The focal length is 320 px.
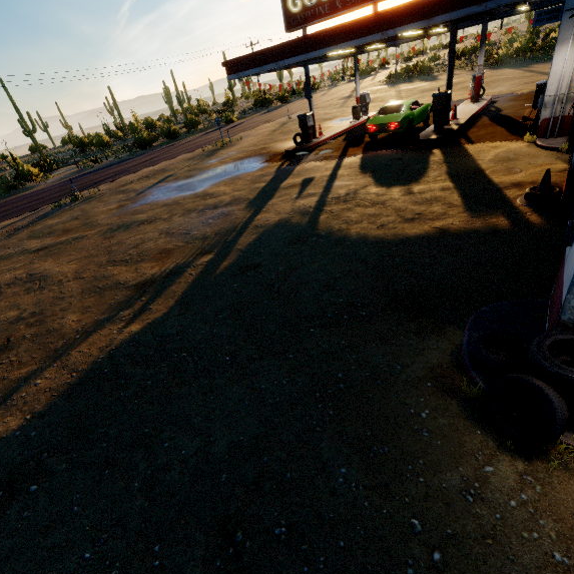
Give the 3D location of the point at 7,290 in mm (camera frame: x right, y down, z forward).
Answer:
(-8468, 107, 9501)

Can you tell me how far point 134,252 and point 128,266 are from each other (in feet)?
3.01

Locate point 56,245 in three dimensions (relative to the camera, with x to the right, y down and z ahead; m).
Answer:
(-8.84, -1.55, 12.14)

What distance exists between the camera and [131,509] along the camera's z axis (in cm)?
348

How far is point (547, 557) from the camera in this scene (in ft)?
8.31

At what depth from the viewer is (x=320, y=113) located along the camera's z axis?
30638 millimetres

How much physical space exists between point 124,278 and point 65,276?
238 centimetres

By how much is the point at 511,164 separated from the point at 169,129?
34001mm

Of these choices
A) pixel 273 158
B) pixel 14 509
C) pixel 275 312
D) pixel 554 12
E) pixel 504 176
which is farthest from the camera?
pixel 273 158

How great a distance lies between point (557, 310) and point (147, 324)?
21.8 feet

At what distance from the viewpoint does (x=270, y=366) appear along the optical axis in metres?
4.96

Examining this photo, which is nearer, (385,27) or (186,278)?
(186,278)

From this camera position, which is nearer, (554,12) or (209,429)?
(209,429)

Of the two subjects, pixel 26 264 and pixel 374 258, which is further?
pixel 26 264

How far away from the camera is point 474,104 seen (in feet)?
63.9

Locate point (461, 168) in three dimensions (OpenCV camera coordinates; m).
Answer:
(5.67, -3.83, 10.75)

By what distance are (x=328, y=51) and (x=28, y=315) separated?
1443 cm

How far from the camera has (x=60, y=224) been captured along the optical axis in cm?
1450

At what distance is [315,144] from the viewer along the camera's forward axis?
18.9 meters

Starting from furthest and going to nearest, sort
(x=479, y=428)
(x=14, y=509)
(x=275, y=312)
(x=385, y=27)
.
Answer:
(x=385, y=27), (x=275, y=312), (x=14, y=509), (x=479, y=428)

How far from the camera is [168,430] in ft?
14.2

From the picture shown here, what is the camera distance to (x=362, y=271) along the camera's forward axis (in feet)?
22.0

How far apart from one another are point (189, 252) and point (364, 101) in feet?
68.4
